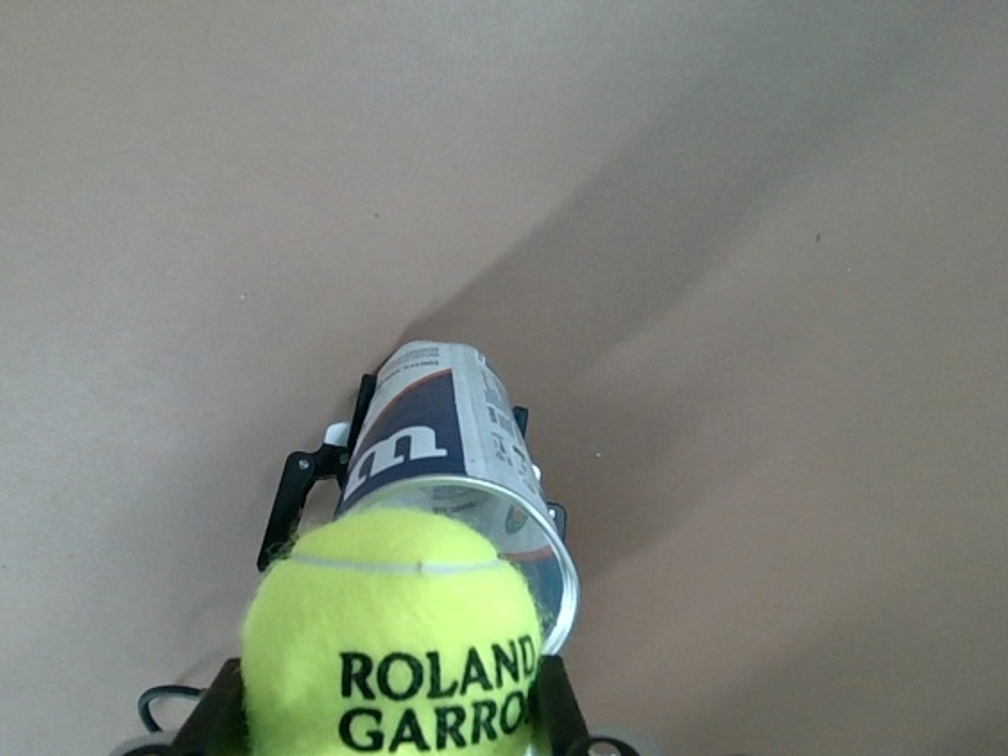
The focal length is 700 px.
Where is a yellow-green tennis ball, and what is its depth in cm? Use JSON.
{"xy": [392, 640], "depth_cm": 12.6}
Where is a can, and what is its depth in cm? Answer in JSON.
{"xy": [441, 446], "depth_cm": 23.3}
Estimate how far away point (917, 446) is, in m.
0.419
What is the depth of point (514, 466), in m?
0.234
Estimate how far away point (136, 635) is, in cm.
45.1
